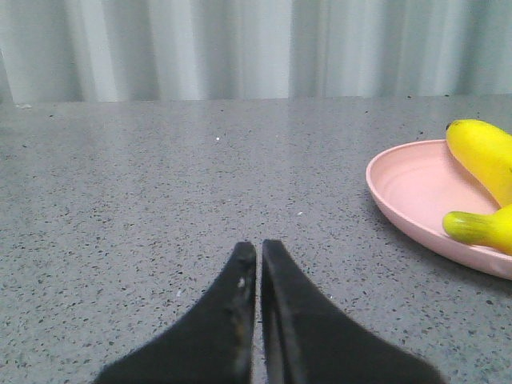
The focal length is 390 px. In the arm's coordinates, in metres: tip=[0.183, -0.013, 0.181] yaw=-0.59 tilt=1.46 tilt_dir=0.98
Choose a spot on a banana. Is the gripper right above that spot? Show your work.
Banana: at (481, 146)
Where the gripper would land: below the image
Gap right in the image ≈ 0.186 m
Gap up in the image ≈ 0.209 m
Image right, in the arm's axes = (cos(yaw), sin(yaw)) = (cos(-0.59), sin(-0.59)) = (0.831, -0.556)
Image up, in the arm's axes = (-sin(yaw), cos(yaw)) = (0.556, 0.831)
Move = gap right * image right + gap up * image up = 0.186 * (0.831, -0.556) + 0.209 * (0.556, 0.831) = (0.271, 0.070) m
Target = tip + move = (0.183, -0.013) + (0.271, 0.070) = (0.454, 0.057) m
Length of the move = sqrt(0.271^2 + 0.070^2) = 0.280 m
Lined up (within 0.02 m)? 0.280 >= 0.02, so no
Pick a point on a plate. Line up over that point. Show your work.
Plate: at (418, 183)
Where the gripper would land: below the image
Gap right in the image ≈ 0.149 m
Gap up in the image ≈ 0.221 m
Image right, in the arm's axes = (cos(yaw), sin(yaw)) = (cos(-0.59), sin(-0.59)) = (0.831, -0.556)
Image up, in the arm's axes = (-sin(yaw), cos(yaw)) = (0.556, 0.831)
Move = gap right * image right + gap up * image up = 0.149 * (0.831, -0.556) + 0.221 * (0.556, 0.831) = (0.247, 0.101) m
Target = tip + move = (0.183, -0.013) + (0.247, 0.101) = (0.430, 0.088) m
Length of the move = sqrt(0.247^2 + 0.101^2) = 0.267 m
Already lined up (within 0.02 m)? 0.267 >= 0.02, so no
